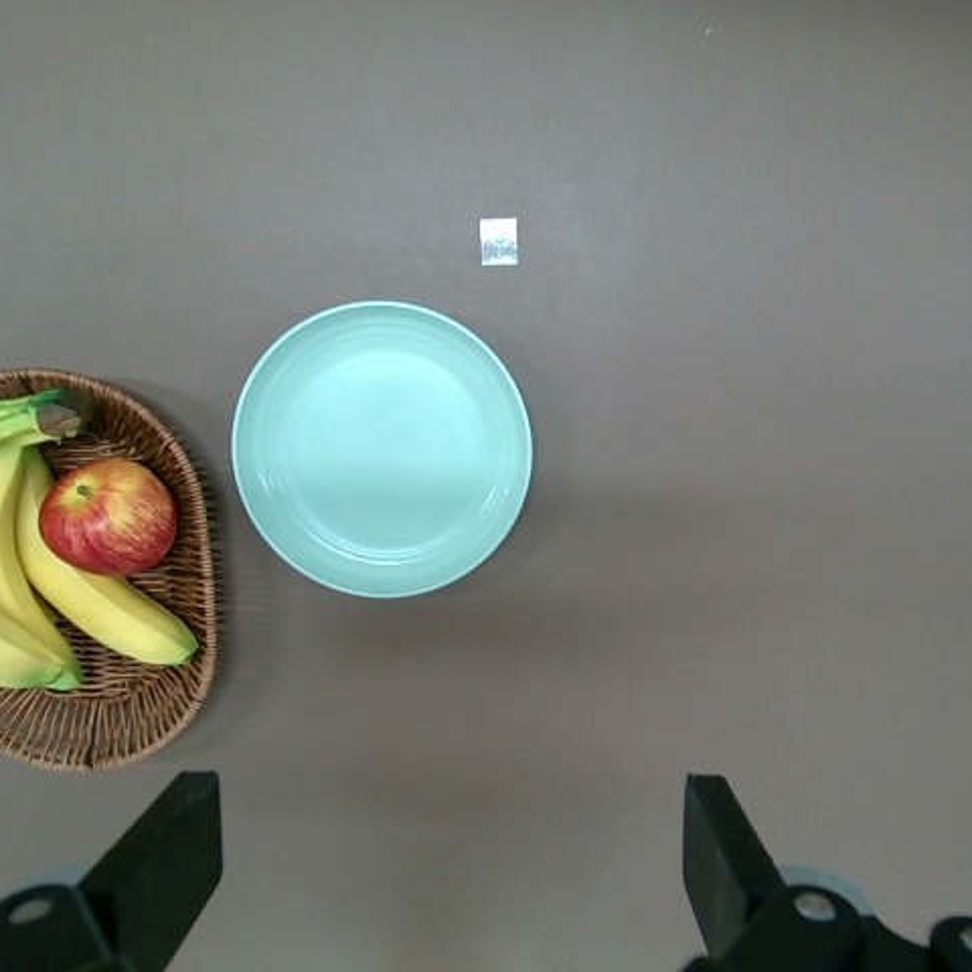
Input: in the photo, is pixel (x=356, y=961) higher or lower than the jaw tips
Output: lower
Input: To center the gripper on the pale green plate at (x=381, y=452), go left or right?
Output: left
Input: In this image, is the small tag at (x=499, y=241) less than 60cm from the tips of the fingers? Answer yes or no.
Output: yes
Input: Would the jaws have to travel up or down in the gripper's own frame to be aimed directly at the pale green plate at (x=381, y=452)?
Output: up
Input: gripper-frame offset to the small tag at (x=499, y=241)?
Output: 0.6cm to the right, then 19.8cm up, then 37.3cm forward
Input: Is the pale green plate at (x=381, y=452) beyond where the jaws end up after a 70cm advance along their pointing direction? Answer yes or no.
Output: no
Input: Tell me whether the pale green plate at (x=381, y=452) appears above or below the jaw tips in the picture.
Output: above
